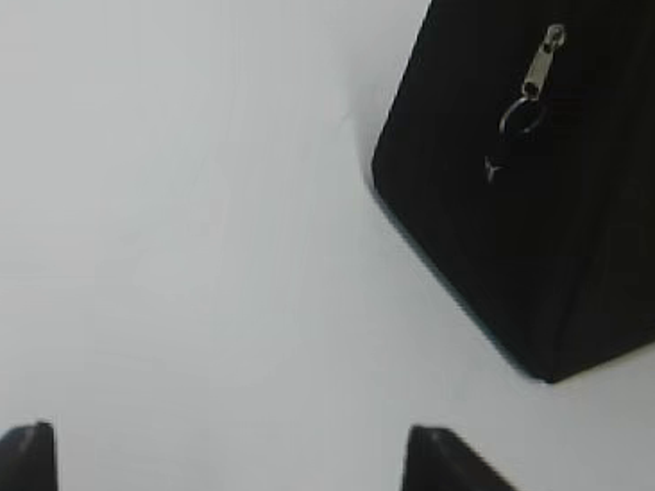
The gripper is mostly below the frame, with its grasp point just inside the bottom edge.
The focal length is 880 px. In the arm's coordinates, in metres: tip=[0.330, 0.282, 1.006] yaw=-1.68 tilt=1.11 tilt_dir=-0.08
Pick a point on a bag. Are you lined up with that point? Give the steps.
Bag: at (603, 160)
Where the gripper would land if lowered straight down: below the image
Error right in the image ≈ 0.144 m
Error up in the image ≈ 0.204 m
Image right, in the arm's axes = (cos(yaw), sin(yaw)) = (cos(-1.68), sin(-1.68)) = (-0.109, -0.994)
Image up, in the arm's axes = (-sin(yaw), cos(yaw)) = (0.994, -0.109)
Move = error right · image right + error up · image up = 0.144 · (-0.109, -0.994) + 0.204 · (0.994, -0.109) = (0.187, -0.165) m
Target = tip + move = (0.330, 0.282) + (0.187, -0.165) = (0.517, 0.117) m
Length of the move = √(0.187² + (-0.165)²) = 0.249 m
Lined up (within 0.02 m)? 0.249 ≥ 0.02, so no
